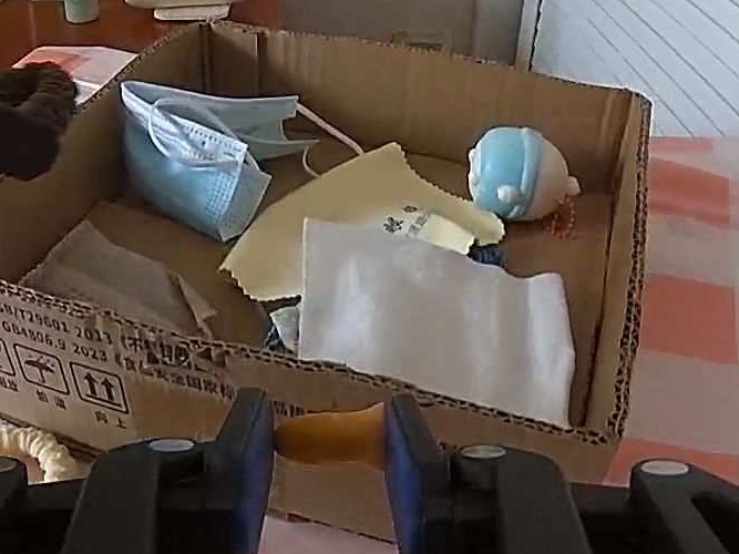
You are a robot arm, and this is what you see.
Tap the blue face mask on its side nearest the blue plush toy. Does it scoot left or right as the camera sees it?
left
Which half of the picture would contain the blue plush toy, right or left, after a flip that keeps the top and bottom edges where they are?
left
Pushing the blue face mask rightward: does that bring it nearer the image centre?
yes
